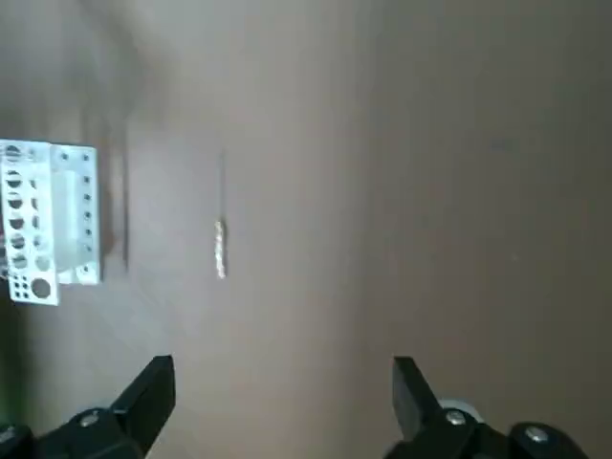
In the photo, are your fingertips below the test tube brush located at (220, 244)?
yes
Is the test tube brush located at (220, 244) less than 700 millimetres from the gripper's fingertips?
yes
